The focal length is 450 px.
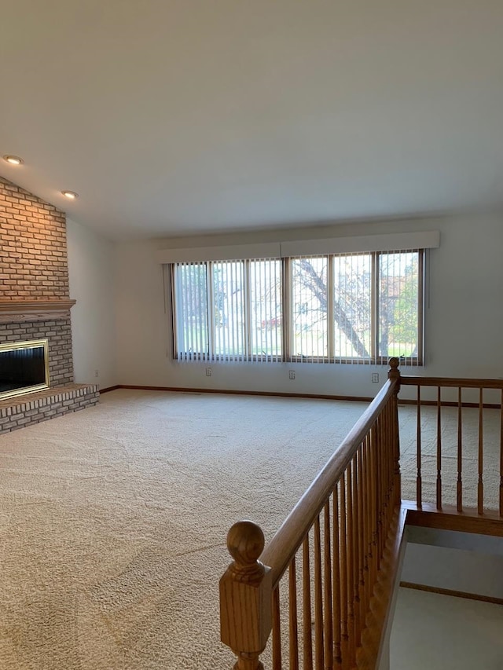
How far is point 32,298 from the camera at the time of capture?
5531mm

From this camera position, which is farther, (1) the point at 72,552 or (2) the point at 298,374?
(2) the point at 298,374

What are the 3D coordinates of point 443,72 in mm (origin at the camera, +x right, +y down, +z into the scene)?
(1289, -1761, 3045)

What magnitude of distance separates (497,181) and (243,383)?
12.9 ft

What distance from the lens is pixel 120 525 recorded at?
9.01ft

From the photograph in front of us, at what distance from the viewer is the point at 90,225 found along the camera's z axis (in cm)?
651

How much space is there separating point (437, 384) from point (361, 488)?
1.14m

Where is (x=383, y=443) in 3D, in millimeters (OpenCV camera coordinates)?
(732, 599, 2508)

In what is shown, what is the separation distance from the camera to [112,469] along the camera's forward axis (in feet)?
12.2

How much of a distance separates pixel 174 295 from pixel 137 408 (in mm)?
1793

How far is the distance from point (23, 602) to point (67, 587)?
7.4 inches

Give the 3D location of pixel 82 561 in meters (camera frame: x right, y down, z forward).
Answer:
(-0.89, 1.19, 2.38)

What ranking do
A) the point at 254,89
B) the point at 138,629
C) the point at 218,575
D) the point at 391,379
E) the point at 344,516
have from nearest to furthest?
the point at 344,516 → the point at 138,629 → the point at 218,575 → the point at 391,379 → the point at 254,89

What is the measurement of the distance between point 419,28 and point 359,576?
300 centimetres

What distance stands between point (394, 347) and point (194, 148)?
3.29 metres

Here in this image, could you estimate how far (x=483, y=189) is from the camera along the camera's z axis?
15.3ft

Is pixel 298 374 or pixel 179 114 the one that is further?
pixel 298 374

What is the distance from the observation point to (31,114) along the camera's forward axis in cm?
391

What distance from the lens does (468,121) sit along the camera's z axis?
3.54 metres

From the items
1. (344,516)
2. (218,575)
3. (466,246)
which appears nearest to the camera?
(344,516)

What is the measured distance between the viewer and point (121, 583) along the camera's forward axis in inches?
85.7

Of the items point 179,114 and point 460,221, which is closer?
point 179,114

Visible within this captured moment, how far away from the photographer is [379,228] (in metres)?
5.64
